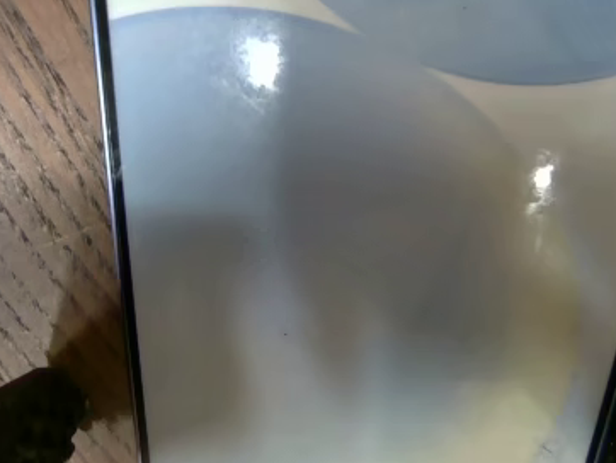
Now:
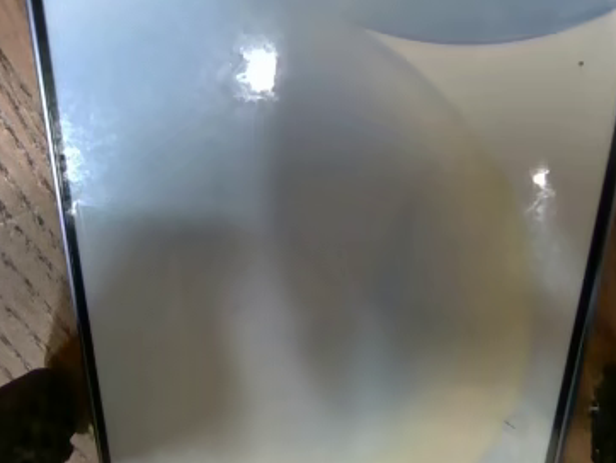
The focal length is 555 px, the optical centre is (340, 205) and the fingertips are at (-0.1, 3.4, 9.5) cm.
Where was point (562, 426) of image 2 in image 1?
[597, 452]
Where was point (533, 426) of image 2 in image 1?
[568, 451]
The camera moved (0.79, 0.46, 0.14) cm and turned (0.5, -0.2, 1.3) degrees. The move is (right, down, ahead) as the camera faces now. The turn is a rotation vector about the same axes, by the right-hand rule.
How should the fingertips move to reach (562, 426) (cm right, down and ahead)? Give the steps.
Match in image 1: (597, 452)
Lens distortion: small
Corrected for the turn = (597, 452) rotated by (-0.5, 0.2, -1.3) degrees = (606, 452)
Parallax in x = 606 − 562 = 44 px
Pixels from centre = 606 − 340 = 266 px
Depth = (focal length × move right − pixels from centre × move ahead) ÷ parallax = (555 × 0.79 − 266 × 0.14) ÷ 44 = (438.45 − 37.24) ÷ 44 = 401.21 ÷ 44 = 9.1 cm
Right of the camera = (x − centre x) × depth ÷ focal length = (562 − 340) × 9.1 ÷ 555 = 3.6 cm
Down from the camera = (y − centre y) × depth ÷ focal length = (426 − 205) × 9.1 ÷ 555 = 3.6 cm
Offset = (right, down, depth) − fingertips = (3.6, 3.6, 9.1) − (-0.1, 3.4, 9.5) = (3.7, 0.2, -0.4) cm
Between the fingers? maybe
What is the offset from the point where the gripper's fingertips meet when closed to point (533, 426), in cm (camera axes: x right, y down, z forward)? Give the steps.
Match in image 1: (568, 451)
Lens distortion: small
Corrected for the turn = (568, 451) rotated by (-0.5, 0.2, -1.3) degrees = (577, 452)
Parallax in x = 577 − 533 = 44 px
Pixels from centre = 577 − 340 = 237 px
Depth = (focal length × move right − pixels from centre × move ahead) ÷ parallax = (555 × 0.79 − 237 × 0.14) ÷ 44 = (438.45 − 33.18) ÷ 44 = 405.27 ÷ 44 = 9.2 cm
Right of the camera = (x − centre x) × depth ÷ focal length = (533 − 340) × 9.2 ÷ 555 = 3.2 cm
Down from the camera = (y − centre y) × depth ÷ focal length = (426 − 205) × 9.2 ÷ 555 = 3.7 cm
Offset = (right, down, depth) − fingertips = (3.2, 3.7, 9.2) − (-0.1, 3.4, 9.5) = (3.3, 0.3, -0.3) cm
Between the fingers? maybe
